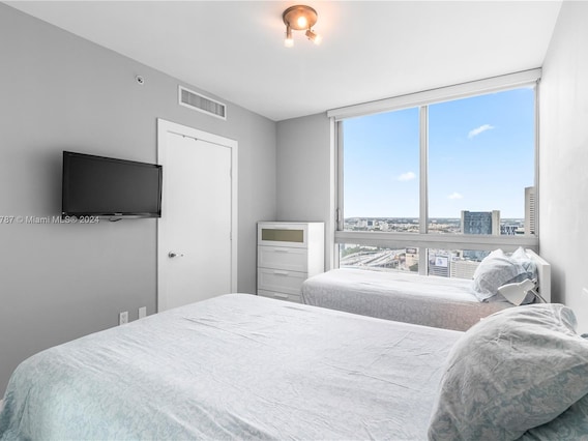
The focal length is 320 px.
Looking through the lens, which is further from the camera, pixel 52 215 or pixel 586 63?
pixel 52 215

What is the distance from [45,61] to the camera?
2.32 meters

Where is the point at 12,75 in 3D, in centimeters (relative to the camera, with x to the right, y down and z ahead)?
(-187, -97, 216)

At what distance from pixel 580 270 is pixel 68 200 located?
3.21 meters

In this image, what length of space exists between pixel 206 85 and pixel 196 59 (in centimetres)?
55

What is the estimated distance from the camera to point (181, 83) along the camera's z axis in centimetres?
327

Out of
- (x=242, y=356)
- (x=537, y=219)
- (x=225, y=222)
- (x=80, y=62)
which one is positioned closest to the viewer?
(x=242, y=356)

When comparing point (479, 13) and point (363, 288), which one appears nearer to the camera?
point (479, 13)

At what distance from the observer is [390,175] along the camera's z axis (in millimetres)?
3978

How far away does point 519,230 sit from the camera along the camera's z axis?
3.22 meters

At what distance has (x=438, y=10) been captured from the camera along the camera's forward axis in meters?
2.14

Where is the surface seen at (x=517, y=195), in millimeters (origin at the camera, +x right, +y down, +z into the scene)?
(2282, -259, 3243)

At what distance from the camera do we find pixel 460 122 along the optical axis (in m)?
3.55

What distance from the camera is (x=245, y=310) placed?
2067mm

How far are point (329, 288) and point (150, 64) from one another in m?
2.64

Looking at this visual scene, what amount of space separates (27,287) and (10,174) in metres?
0.77

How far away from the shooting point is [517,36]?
96.6 inches

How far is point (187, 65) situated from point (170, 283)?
6.80 ft

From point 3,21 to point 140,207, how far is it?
147cm

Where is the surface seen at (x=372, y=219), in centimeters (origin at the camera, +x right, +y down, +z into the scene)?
(100, -1, 408)

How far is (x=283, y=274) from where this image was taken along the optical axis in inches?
160

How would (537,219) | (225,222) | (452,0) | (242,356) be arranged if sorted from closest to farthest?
(242,356), (452,0), (537,219), (225,222)

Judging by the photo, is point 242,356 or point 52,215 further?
point 52,215
